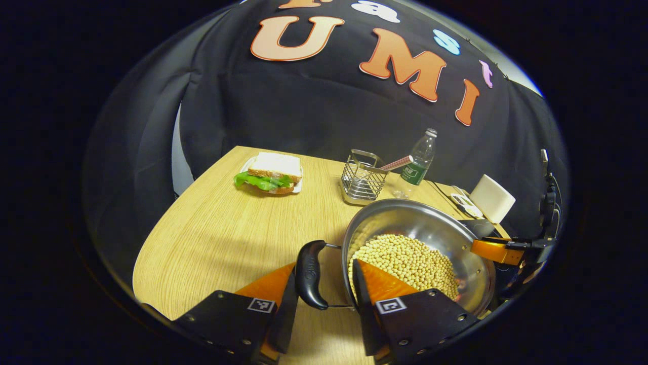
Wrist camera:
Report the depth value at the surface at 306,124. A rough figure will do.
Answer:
22 inches
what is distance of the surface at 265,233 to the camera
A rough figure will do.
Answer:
8 inches
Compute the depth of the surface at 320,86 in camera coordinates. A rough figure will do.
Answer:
19 inches
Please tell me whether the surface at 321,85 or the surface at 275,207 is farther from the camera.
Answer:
the surface at 321,85
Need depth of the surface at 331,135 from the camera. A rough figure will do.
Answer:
23 inches
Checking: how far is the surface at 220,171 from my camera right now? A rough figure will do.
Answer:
12 inches
